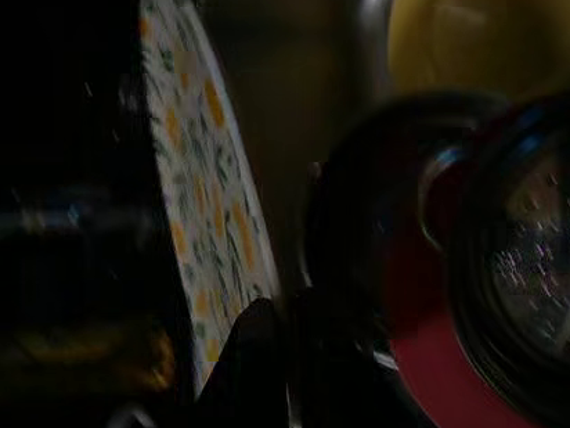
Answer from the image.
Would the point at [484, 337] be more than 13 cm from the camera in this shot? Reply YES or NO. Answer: YES
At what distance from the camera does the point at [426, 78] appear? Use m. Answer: About 0.471 m
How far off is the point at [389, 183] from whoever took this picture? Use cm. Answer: About 35.5 cm
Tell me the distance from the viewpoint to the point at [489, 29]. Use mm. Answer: About 429 mm
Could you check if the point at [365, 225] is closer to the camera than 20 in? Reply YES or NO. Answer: YES
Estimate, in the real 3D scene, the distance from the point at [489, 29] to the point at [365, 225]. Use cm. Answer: About 18.5 cm
